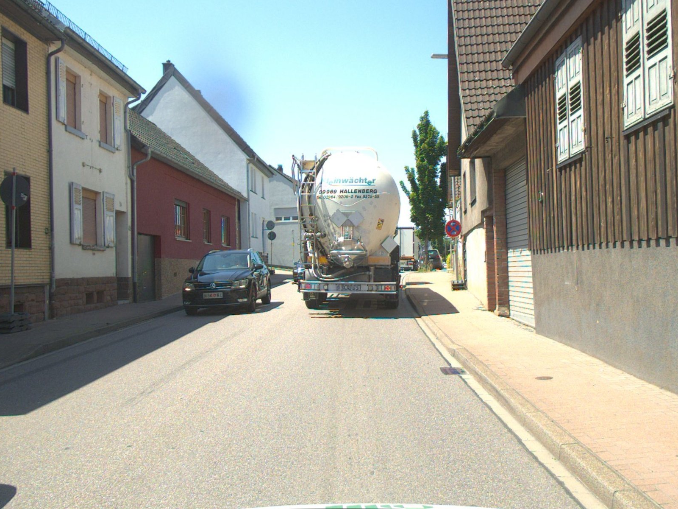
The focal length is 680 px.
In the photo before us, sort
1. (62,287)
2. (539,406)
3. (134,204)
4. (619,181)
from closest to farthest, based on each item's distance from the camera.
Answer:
1. (539,406)
2. (619,181)
3. (62,287)
4. (134,204)

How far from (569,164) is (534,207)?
6.20 ft

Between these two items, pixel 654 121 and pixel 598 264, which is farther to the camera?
pixel 598 264

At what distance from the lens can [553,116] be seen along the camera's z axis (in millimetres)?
9917

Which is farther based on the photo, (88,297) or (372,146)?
(88,297)

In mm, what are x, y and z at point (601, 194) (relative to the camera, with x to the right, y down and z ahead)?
(3098, -673, 8068)

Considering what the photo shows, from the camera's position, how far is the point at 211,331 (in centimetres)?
1370

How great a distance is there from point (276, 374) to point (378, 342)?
342 centimetres

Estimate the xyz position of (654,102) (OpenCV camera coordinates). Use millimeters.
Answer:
(3011, -1385, 6505)

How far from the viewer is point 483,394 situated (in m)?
7.32

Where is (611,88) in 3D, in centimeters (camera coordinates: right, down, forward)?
(306, -177, 767)

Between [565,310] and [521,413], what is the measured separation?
3773mm

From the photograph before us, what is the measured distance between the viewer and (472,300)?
1837cm

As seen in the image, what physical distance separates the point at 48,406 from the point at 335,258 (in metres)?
9.72

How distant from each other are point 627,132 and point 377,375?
12.8 ft

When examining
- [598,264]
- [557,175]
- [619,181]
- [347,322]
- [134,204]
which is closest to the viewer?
[619,181]

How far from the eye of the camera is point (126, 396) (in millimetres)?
7323

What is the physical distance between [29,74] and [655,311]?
13.2 m

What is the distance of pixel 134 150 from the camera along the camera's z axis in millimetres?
21294

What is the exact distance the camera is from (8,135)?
1371 centimetres

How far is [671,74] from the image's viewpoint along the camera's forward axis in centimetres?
620

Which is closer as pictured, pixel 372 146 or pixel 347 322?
pixel 347 322

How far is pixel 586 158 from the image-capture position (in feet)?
27.9
